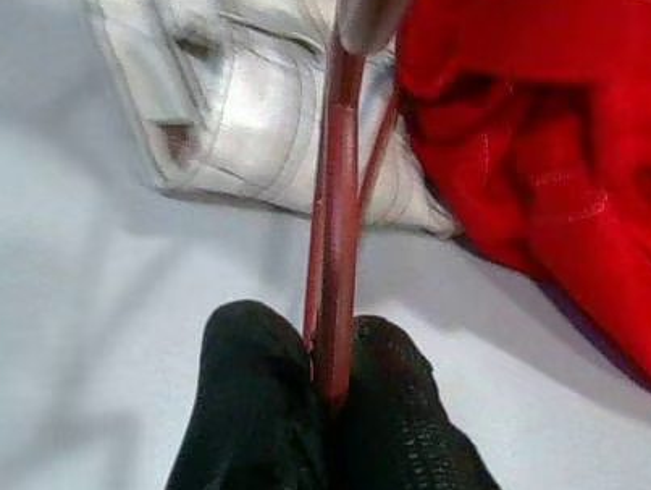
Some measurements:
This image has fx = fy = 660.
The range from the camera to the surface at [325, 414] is 0.075 m.
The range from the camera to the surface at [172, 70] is 0.246 m.
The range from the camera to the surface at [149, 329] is 0.186 m.
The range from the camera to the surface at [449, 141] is 0.242 m.
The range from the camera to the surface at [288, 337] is 0.084 m.
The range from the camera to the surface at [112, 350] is 0.178 m.
